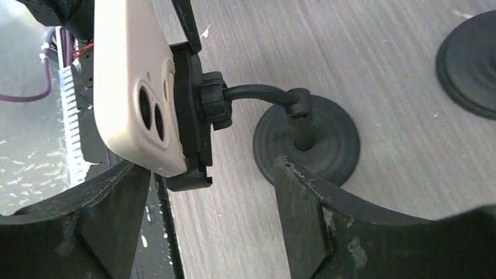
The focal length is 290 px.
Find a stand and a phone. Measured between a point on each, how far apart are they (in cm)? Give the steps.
Stand: at (469, 57), depth ≈ 28.1 cm
Phone: at (134, 67), depth ≈ 10.2 cm
Difference across the image ≈ 27.8 cm
Depth difference = 28.1 - 10.2 = 17.9 cm
Total distance = √(difference across the image² + depth difference²) = √(27.8² + 17.9²) = 33.1 cm
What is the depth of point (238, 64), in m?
0.374
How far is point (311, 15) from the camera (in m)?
0.359
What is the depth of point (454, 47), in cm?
28.8
